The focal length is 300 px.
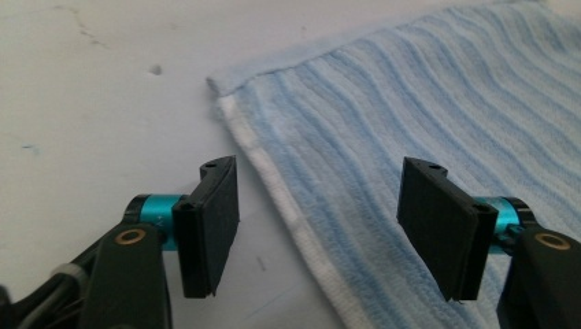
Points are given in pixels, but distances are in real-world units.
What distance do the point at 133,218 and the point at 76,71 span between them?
0.338 feet

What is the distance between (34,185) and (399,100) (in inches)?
6.27

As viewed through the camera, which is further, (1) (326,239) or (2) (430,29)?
(2) (430,29)

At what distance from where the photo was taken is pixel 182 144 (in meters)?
0.122

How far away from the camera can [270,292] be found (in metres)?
0.097

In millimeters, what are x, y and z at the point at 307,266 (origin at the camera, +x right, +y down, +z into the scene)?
(6, 35, 103)

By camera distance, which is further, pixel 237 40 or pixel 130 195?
pixel 237 40

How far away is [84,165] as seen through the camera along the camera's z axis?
11.1 centimetres

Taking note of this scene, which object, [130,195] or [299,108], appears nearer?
[130,195]

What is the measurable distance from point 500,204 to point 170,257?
9.0cm

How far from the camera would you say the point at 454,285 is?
71 mm

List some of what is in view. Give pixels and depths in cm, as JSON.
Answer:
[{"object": "towel", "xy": [288, 199], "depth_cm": 11.5}]

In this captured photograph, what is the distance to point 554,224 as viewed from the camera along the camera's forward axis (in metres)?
0.124

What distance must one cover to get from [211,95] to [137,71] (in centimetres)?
3.7

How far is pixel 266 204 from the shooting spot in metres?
0.113

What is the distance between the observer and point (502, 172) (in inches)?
5.37

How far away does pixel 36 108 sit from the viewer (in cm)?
12.1

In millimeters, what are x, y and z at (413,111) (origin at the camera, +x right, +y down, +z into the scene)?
(61, -27, 149)
